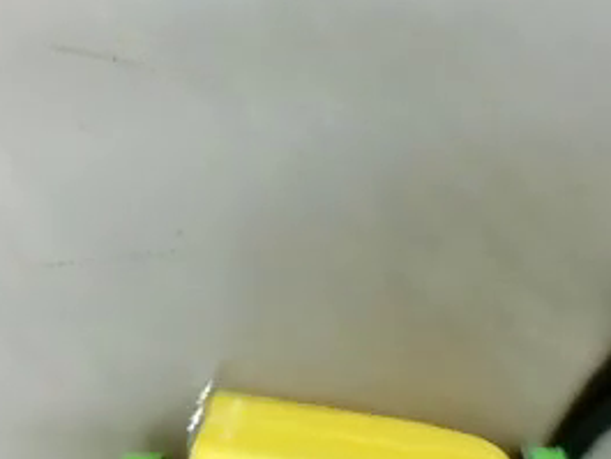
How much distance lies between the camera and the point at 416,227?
135 millimetres

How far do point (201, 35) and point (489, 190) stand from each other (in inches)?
2.02

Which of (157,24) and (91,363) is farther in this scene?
(91,363)

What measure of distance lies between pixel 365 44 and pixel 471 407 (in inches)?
2.64

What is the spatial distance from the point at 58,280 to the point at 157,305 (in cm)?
1.8

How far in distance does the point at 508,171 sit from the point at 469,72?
17 millimetres

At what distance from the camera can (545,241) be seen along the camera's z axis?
134 mm

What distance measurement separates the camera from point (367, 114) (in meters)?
0.128

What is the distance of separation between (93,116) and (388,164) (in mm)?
48

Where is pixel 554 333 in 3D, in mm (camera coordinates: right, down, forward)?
(43, 18, 140)

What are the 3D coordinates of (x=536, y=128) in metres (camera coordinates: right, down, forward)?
(0.036, -0.016, 0.127)

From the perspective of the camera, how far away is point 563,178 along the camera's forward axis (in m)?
0.130

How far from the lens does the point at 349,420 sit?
0.459ft

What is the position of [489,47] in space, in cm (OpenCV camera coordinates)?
(2.8, -2.8, 12.3)

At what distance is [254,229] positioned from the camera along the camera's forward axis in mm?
136

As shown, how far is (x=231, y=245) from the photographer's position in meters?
0.138

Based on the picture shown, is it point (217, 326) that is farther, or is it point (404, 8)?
point (217, 326)

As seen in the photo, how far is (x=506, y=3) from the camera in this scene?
121 millimetres

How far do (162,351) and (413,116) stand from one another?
0.197 feet

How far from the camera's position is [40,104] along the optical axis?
0.131m

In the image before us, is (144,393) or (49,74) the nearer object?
(49,74)
